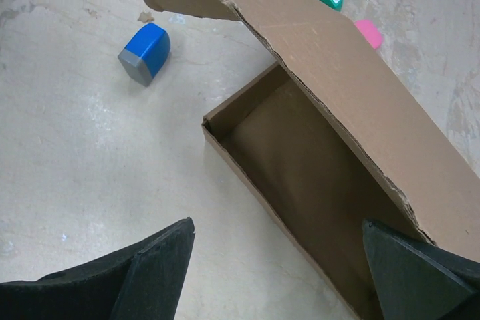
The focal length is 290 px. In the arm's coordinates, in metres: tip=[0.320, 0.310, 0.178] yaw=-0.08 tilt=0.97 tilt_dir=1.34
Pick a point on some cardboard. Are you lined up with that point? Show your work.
Cardboard: at (336, 149)
Where the gripper would land if lowered vertically: (245, 210)
Gap right in the image: about 0.104 m
Gap up in the image: about 0.070 m
Image right, in the arm's axes = (cos(yaw), sin(yaw)) = (cos(-0.08), sin(-0.08)) = (0.997, -0.080)
Image up, in the arm's axes = (-sin(yaw), cos(yaw)) = (0.080, 0.997)
Move = gap right * image right + gap up * image up = 0.104 * (0.997, -0.080) + 0.070 * (0.080, 0.997) = (0.109, 0.061) m
New position = tip + move = (0.320, 0.310) + (0.109, 0.061) = (0.429, 0.371) m
Distance to move = sqrt(0.109^2 + 0.061^2) = 0.125 m
Lined up (within 0.02 m)? 0.125 >= 0.02, so no
